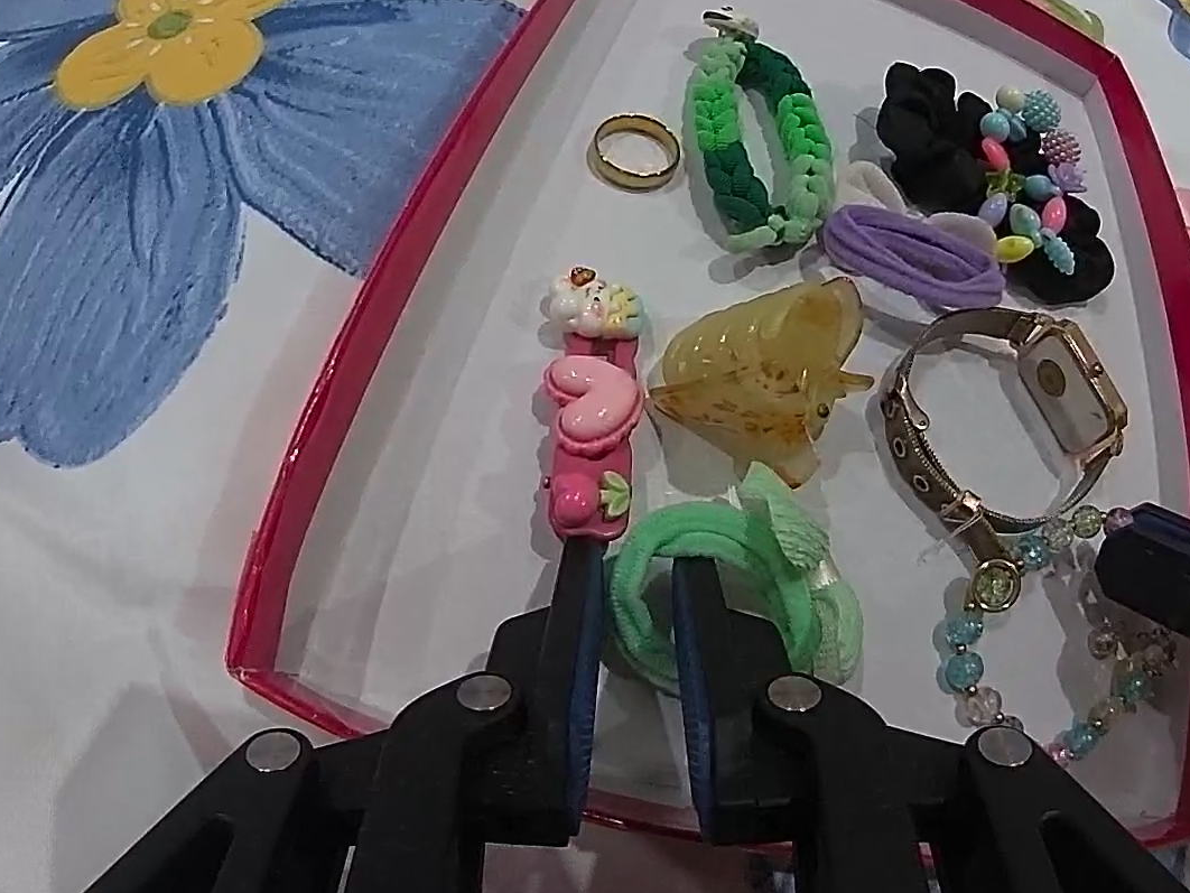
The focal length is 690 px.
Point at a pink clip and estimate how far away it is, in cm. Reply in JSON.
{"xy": [595, 384], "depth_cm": 13.3}
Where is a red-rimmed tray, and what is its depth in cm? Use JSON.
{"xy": [401, 537], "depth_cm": 12.5}
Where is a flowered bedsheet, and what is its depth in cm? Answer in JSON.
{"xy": [91, 177], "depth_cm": 13.9}
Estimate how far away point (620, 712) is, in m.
0.118
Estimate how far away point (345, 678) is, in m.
0.112
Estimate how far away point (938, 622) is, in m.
0.135
